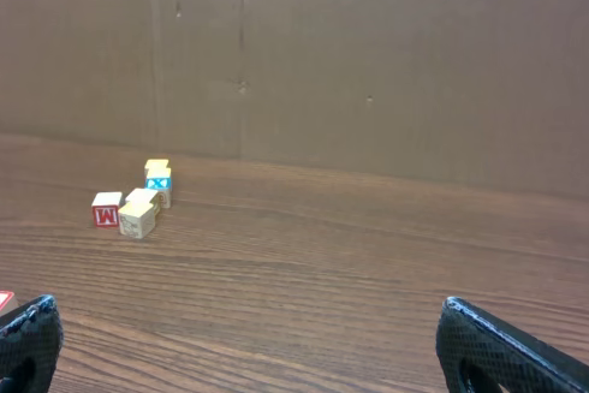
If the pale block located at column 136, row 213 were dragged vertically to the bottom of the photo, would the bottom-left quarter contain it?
Yes.
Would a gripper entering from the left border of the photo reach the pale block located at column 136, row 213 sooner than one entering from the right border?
Yes.
